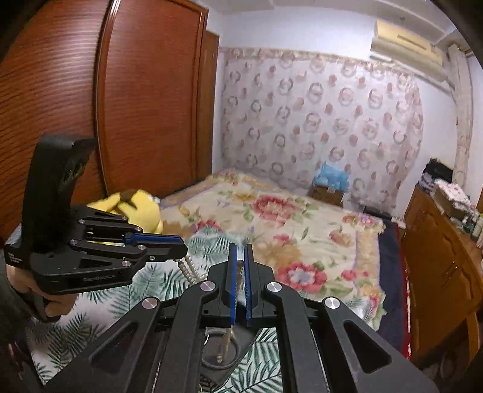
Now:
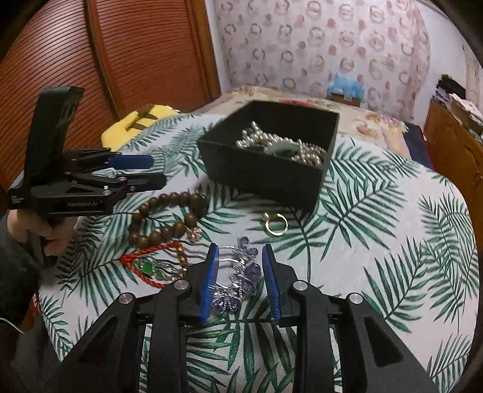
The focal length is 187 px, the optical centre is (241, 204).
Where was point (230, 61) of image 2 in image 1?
[226, 135]
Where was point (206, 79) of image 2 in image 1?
[195, 158]
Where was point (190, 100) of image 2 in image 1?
[176, 179]
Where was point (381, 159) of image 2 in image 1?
hidden
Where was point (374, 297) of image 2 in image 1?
out of view
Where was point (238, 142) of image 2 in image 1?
hidden
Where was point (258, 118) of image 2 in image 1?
hidden
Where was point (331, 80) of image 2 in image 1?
[318, 169]
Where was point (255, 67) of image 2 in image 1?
[248, 146]
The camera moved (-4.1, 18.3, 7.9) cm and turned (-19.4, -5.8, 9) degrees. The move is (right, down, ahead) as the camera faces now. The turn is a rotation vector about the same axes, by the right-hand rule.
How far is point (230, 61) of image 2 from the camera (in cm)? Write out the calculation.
In image 1: (226, 135)
Lens distortion: too large to triangulate
Depth by eye ~ 173.6 cm
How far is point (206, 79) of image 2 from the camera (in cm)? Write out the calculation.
In image 1: (195, 158)
Lens distortion: too large to triangulate
Depth by eye ~ 113.8 cm
